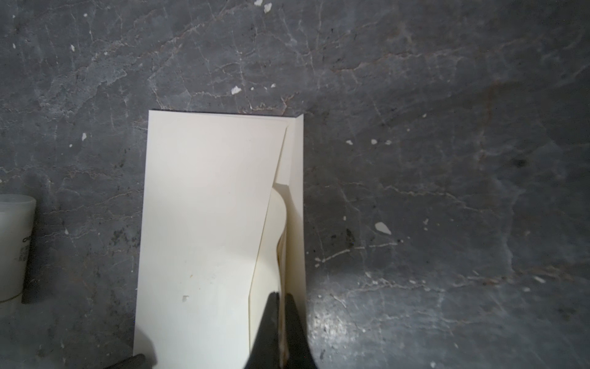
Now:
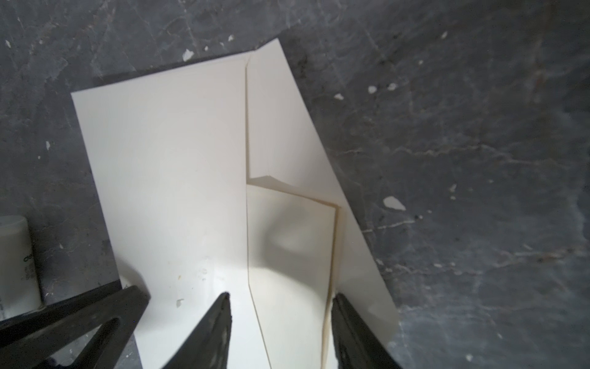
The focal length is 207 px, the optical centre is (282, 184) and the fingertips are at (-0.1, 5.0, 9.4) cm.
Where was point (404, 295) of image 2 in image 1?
[385, 306]
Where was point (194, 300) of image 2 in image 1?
[198, 299]
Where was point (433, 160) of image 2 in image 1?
[413, 199]
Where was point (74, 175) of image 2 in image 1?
[103, 166]
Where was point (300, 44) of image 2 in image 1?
[325, 100]
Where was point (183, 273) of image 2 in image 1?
[195, 274]
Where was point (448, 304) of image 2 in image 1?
[418, 315]
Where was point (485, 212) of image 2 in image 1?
[447, 243]
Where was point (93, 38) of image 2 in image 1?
[156, 61]
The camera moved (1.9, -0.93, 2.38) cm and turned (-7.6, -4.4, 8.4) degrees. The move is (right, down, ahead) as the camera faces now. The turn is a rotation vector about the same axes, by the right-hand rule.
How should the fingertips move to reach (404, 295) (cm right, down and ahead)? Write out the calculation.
Match in image 1: (385, 306)
Lens distortion: small
Corrected for the turn = (385, 306) rotated by (7.6, 4.4, -8.4) degrees = (413, 259)
Shift in y = 259 - 295 = -36 px
Pixels from centre = 259 - 184 = 75 px
Depth = (focal length × move down - pixels from centre × move ahead) / shift = (207 × (-0.93) - 75 × 2.38) / (-36) = (-192.51 - 178.5) / (-36) = -371.01 / (-36) = 10.3 cm
Right of the camera ≈ 6.1 cm
Down from the camera ≈ 5.2 cm
Offset = (right, down, depth) - fingertips = (6.1, 5.2, 10.3) - (-0.1, 5.0, 9.4) = (6.2, 0.2, 0.9) cm
Between the fingers? no
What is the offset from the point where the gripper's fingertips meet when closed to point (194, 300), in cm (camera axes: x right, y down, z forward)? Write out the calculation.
Match in image 1: (198, 299)
Lens distortion: small
Corrected for the turn = (198, 299) rotated by (7.6, 4.4, -8.4) degrees = (235, 272)
Shift in x = 235 - 194 = 41 px
Pixels from centre = 235 - 282 = -47 px
Depth = (focal length × move right - pixels from centre × move ahead) / shift = (207 × 1.9 - (-47) × 2.38) / 41 = (393.3 - (-111.86)) / 41 = 505.16 / 41 = 12.3 cm
Right of the camera ≈ -5.2 cm
Down from the camera ≈ 6.4 cm
Offset = (right, down, depth) - fingertips = (-5.2, 6.4, 12.3) - (-0.1, 5.0, 9.4) = (-5.1, 1.4, 2.9) cm
Between the fingers? no
